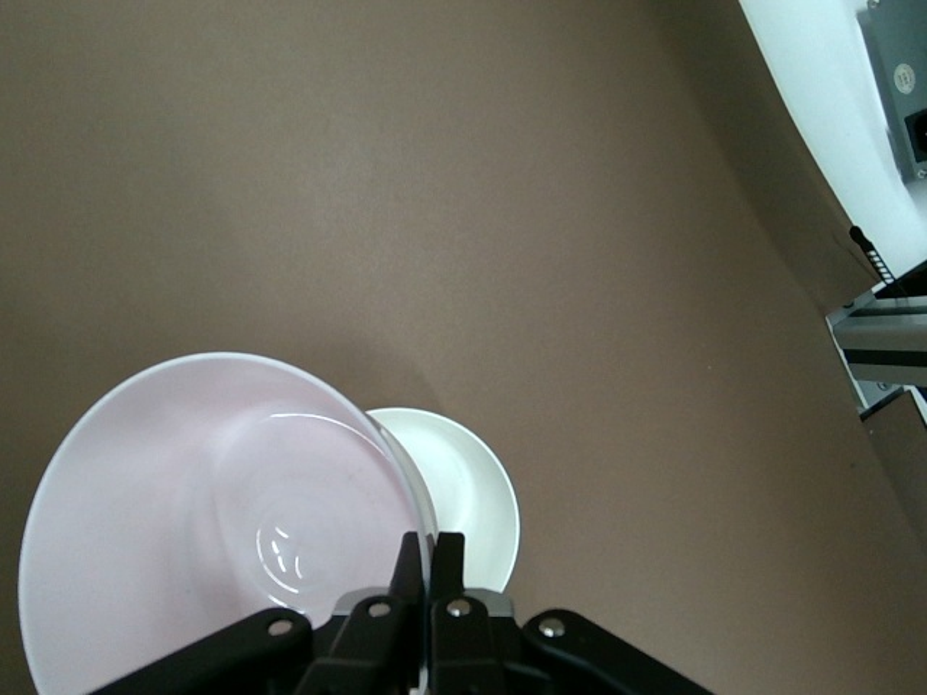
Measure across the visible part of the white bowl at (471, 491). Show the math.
True size ~ 9.4 cm
Opposite edges: (419, 410), (511, 573)
Size in pixels = sqrt((511 - 419)**2 + (573 - 410)**2) = 187 px
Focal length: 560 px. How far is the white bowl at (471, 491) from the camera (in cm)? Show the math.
Depth = focal length * true size / size in pixels = 560 * 9.4 / 187 = 28.1 cm
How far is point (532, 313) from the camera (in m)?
0.315
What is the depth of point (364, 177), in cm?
29.6
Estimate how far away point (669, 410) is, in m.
0.332
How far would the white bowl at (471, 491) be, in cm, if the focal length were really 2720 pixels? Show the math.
Depth = focal length * true size / size in pixels = 2720 * 9.4 / 187 = 136.7 cm
